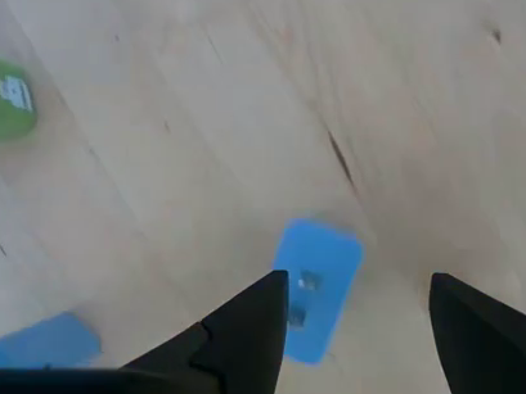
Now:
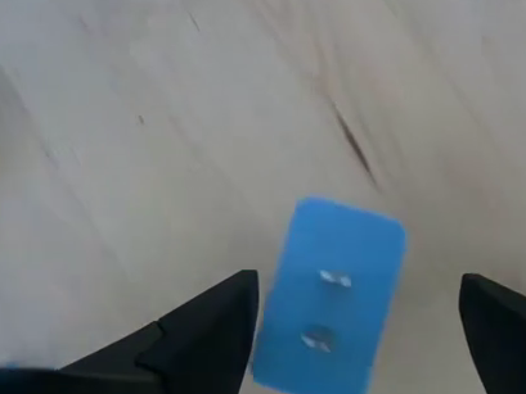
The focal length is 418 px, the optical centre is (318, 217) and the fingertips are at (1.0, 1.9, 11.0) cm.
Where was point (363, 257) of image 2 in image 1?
[332, 262]
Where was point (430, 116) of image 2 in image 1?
[402, 135]
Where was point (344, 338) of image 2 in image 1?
[312, 317]
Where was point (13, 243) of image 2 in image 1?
[65, 220]
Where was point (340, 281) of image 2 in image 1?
[308, 288]
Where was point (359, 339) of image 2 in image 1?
[323, 318]
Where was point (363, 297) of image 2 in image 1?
[329, 291]
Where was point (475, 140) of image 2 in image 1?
[437, 157]
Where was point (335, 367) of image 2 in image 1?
[306, 337]
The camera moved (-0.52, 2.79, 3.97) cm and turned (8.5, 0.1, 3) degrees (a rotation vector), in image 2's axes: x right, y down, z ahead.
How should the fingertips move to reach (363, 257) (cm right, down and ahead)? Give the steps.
Same point in image 1: (332, 262)
Lens distortion: small
Without the rotation = (332, 262) rotated by (-8.5, -0.1, -3) degrees = (336, 325)
Shift in y = 325 - 257 = 68 px
Pixels from centre = 325 - 217 = 108 px
Depth = (focal length * move down - pixels from centre * move ahead) / shift = (418 * 2.79 - 108 * 3.97) / 68 = (1166.22 - 428.76) / 68 = 737.46 / 68 = 10.8 cm
Right of the camera = (x - centre x) * depth / focal length = (363 - 318) * 10.8 / 418 = 1.2 cm
Down from the camera = (y - centre y) * depth / focal length = (257 - 217) * 10.8 / 418 = 1.0 cm
Offset = (right, down, depth) - fingertips = (1.2, 1.0, 10.8) - (1.0, 1.9, 11.0) = (0.2, -0.9, -0.2) cm
Would closing now pinch that exact spot? yes
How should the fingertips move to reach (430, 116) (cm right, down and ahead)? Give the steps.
Same point in image 1: (402, 135)
Lens distortion: small
Without the rotation = (402, 135) rotated by (-8.5, -0.1, -3) degrees = (397, 194)
Shift in y = 194 - 116 = 78 px
Pixels from centre = 194 - 217 = -23 px
Depth = (focal length * move down - pixels from centre * move ahead) / shift = (418 * 2.79 - (-23) * 3.97) / 78 = (1166.22 - (-91.31)) / 78 = 1257.53 / 78 = 16.1 cm
Right of the camera = (x - centre x) * depth / focal length = (430 - 318) * 16.1 / 418 = 4.3 cm
Down from the camera = (y - centre y) * depth / focal length = (116 - 217) * 16.1 / 418 = -3.9 cm
Offset = (right, down, depth) - fingertips = (4.3, -3.9, 16.1) - (1.0, 1.9, 11.0) = (3.3, -5.8, 5.1) cm
Would closing now pinch that exact spot? no
